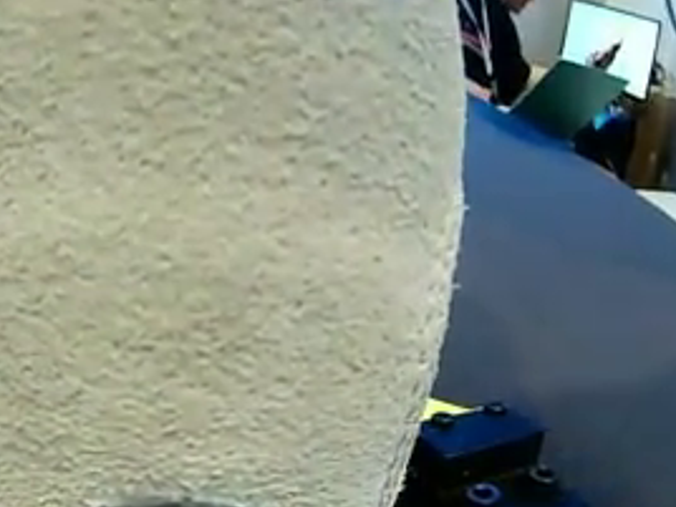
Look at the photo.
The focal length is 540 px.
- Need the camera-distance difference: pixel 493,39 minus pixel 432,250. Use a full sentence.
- Depth-wise, pixel 493,39 exceeds pixel 432,250 by 139.1 cm.
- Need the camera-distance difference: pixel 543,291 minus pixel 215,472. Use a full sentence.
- Depth-wise, pixel 543,291 exceeds pixel 215,472 by 18.5 cm.
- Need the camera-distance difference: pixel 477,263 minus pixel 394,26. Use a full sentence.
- Depth-wise, pixel 477,263 exceeds pixel 394,26 by 19.8 cm.
